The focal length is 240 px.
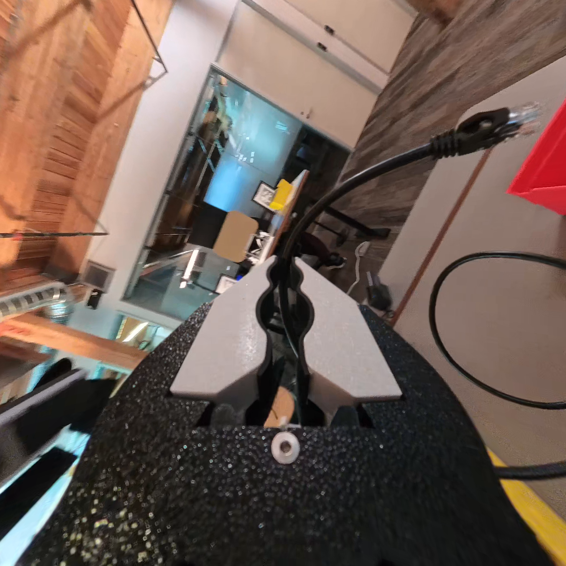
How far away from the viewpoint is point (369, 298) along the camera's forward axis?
26.95 inches

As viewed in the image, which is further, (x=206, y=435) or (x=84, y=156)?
(x=84, y=156)

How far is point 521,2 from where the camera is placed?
163.1 centimetres

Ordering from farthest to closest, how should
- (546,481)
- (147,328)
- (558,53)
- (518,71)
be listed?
(147,328) > (518,71) > (558,53) > (546,481)

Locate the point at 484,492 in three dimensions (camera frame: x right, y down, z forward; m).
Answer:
(0.040, 0.041, 0.047)

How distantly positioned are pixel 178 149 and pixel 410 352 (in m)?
4.24

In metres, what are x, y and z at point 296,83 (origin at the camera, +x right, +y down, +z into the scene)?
(0.203, -3.023, 3.599)

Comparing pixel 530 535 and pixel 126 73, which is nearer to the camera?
pixel 530 535

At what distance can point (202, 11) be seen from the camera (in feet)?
10.45

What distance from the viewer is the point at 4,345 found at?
7.660 ft

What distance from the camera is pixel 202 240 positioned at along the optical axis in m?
1.63

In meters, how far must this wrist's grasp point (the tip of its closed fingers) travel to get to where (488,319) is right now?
0.46

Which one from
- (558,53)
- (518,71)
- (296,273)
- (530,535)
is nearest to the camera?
(530,535)

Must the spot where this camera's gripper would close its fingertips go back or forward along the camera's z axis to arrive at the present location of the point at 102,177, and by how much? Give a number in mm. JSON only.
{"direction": "forward", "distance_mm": 3167}

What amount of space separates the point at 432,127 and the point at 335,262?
1.44 metres

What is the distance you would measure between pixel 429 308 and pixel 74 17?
3445 millimetres

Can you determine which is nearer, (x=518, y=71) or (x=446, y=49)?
(x=518, y=71)

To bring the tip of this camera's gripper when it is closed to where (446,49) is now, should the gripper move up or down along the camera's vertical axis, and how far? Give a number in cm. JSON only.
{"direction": "up", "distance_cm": 229.7}

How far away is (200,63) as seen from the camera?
3.31m

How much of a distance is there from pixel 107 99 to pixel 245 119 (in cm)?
181.3

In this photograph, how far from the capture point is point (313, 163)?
394.2 cm

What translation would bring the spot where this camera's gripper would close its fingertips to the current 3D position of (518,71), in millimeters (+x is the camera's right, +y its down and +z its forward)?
(1409, -1247, 1267)

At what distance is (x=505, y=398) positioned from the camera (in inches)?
13.69

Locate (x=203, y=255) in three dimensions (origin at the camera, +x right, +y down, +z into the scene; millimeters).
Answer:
(-617, -213, 1852)

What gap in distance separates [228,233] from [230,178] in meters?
2.45

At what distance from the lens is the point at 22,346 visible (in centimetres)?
262.4

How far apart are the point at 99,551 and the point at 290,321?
11.5 centimetres
